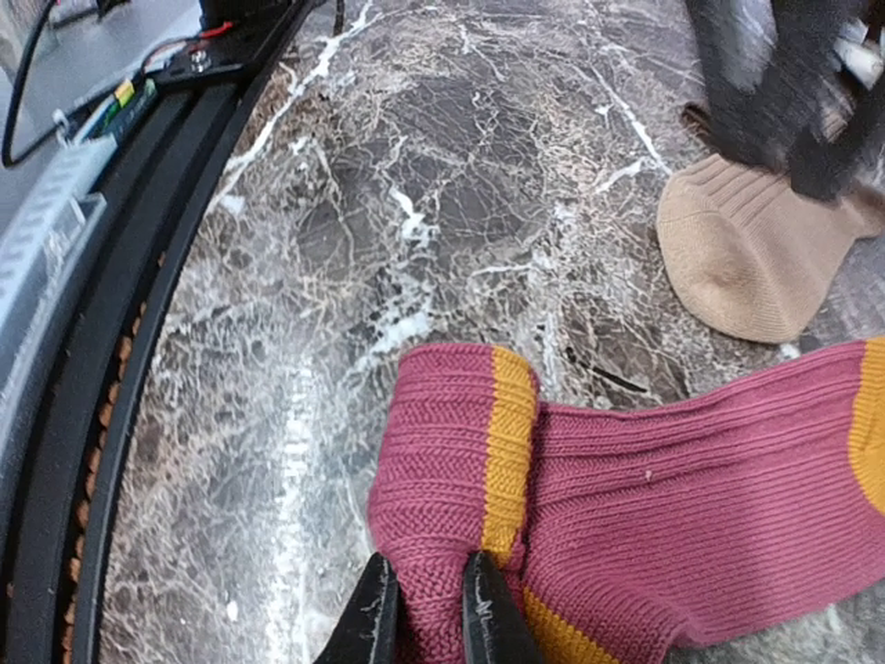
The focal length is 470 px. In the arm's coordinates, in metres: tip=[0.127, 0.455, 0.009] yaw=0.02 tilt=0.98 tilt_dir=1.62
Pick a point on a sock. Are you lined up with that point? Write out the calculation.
Sock: pixel (708, 519)
Spot straight below the gripper: (433, 574)
Gap right in the image ≈ 0.070 m
Gap up in the image ≈ 0.007 m
Image right, in the arm's axes = (cos(yaw), sin(yaw)) = (cos(0.02), sin(0.02)) = (1.000, 0.020)
Image up, in the arm's axes = (-sin(yaw), cos(yaw)) = (-0.020, 1.000)
Move = gap right · image right + gap up · image up = 0.070 · (1.000, 0.020) + 0.007 · (-0.020, 1.000) = (0.070, 0.008) m
Target = tip + move = (0.127, 0.455) + (0.070, 0.008) = (0.197, 0.463) m
Length of the move = √(0.070² + 0.008²) = 0.070 m
Lined up (within 0.02 m)? 0.070 ≥ 0.02, so no
